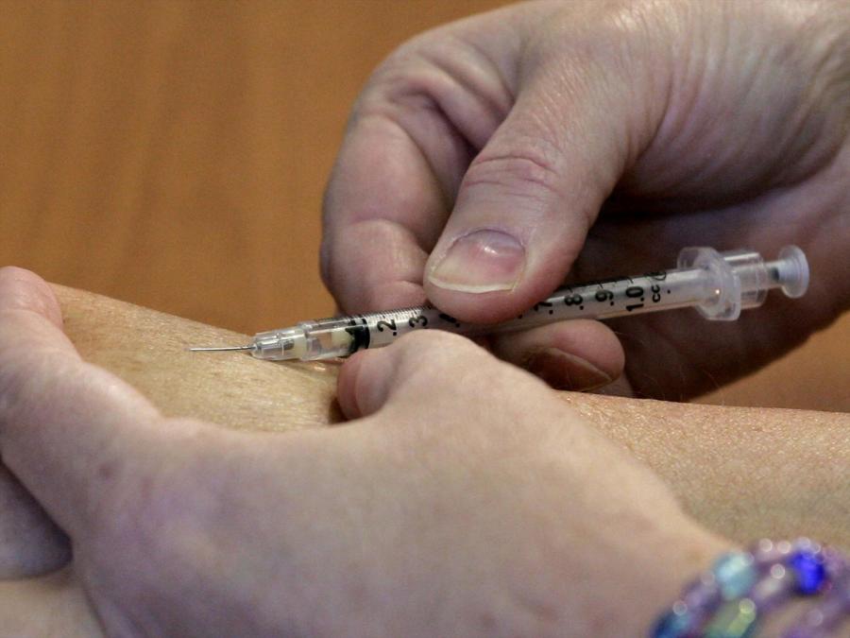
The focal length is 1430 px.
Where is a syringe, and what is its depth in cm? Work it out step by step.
Position in the image: (568, 302)
Endpoints: (195, 350), (804, 269)
Apparent size = √((804 − 195)² + (350 − 269)²) = 614 px
Actual size ≈ 11.3 cm
Depth = focal length × actual size ÷ apparent size = 1430 × 11.3 ÷ 614 = 26.3 cm
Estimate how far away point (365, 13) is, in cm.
36.6
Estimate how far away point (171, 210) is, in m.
0.321
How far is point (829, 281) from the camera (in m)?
0.310
